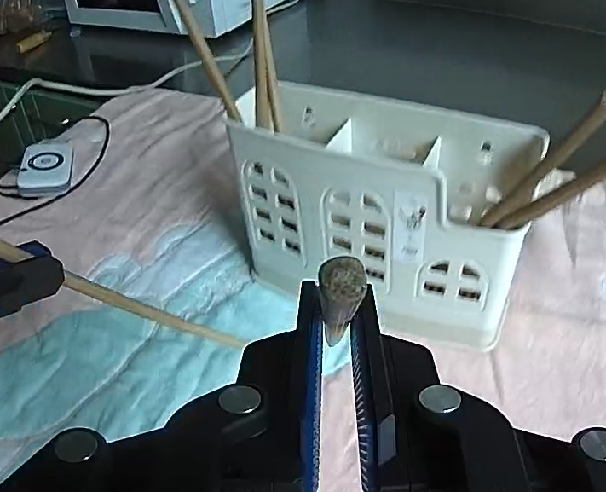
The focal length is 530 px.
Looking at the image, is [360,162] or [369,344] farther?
[360,162]

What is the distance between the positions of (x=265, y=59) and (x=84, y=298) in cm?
24.2

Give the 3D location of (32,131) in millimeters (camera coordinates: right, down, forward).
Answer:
(-568, -219, 975)

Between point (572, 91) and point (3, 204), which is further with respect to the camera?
point (572, 91)

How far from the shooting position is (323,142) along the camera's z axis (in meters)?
0.358

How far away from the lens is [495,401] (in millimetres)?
313

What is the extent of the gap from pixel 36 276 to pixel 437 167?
24.3 centimetres

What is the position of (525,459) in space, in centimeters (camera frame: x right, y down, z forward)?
(3.2, 3.3, 6.9)

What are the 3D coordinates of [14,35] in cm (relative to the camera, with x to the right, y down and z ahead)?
(-68.5, -46.4, 102.3)

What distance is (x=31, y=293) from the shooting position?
0.194m

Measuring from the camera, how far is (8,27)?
3.383ft

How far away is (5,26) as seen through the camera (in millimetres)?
1029

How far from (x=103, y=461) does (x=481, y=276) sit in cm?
26.9

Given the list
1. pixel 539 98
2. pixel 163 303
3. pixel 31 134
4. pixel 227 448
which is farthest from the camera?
pixel 31 134

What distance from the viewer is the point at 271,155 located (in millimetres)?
313

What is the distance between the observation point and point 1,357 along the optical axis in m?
0.363

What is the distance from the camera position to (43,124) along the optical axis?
0.931 meters

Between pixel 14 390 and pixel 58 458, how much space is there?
340 mm

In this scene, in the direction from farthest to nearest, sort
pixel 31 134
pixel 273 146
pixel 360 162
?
pixel 31 134 > pixel 273 146 > pixel 360 162

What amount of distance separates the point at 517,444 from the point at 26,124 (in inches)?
44.46

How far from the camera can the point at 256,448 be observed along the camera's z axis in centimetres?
7.5

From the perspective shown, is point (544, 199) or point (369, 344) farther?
point (544, 199)

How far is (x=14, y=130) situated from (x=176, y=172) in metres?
0.727
